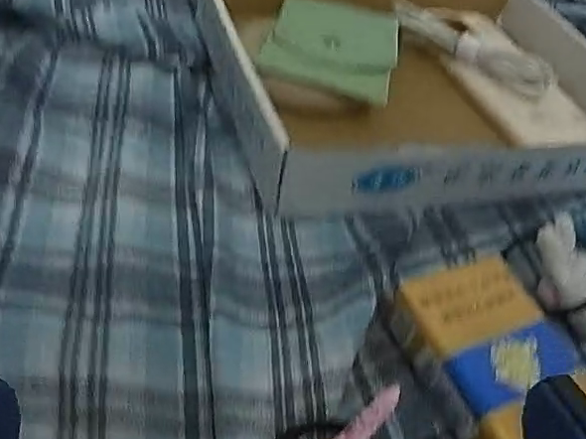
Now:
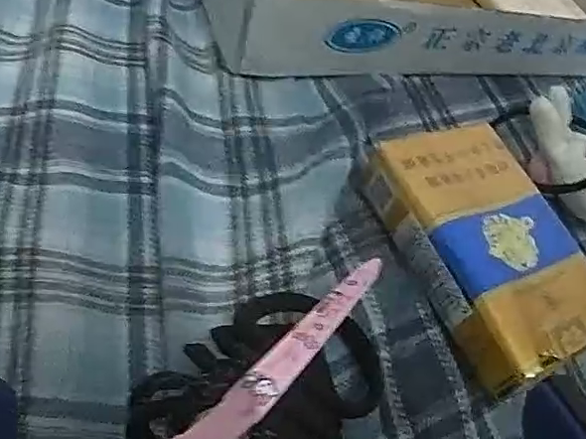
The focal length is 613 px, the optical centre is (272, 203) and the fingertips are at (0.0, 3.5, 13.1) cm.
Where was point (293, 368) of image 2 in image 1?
out of view
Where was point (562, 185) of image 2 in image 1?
[565, 308]
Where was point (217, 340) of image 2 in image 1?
out of view
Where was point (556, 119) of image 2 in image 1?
[561, 248]
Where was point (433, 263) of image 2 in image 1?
[446, 389]
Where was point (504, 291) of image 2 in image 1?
[508, 410]
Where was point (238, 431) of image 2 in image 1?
out of view
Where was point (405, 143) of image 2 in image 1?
[424, 282]
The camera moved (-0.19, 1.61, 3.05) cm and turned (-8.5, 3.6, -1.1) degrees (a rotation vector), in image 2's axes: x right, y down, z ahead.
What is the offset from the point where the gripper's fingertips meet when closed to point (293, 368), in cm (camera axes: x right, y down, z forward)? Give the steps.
Same point in image 1: out of view, so can't triangulate
Estimated depth ≈ 13.1 cm
Right of the camera = (x - centre x) · depth / focal length = (293 - 272) · 13.1 / 613 = 0.4 cm
Down from the camera = (y - centre y) · depth / focal length = (368 - 203) · 13.1 / 613 = 3.5 cm
From the fingertips = (right, down, depth) - fingertips = (0.4, 3.5, 13.1) - (0.0, 3.5, 13.1) = (0.4, 0.0, 0.0) cm
Is that point where the fingertips would close? yes
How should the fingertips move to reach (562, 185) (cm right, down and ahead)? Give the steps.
Same point in image 1: (565, 308)
Lens distortion: too large to triangulate
Estimated depth ≈ 20.1 cm
Right of the camera ≈ 10.3 cm
Down from the camera ≈ -0.7 cm
From the fingertips = (right, down, depth) - fingertips = (10.3, -0.7, 20.1) - (0.0, 3.5, 13.1) = (10.3, -4.2, 7.0) cm
Is that point where the fingertips would close? no
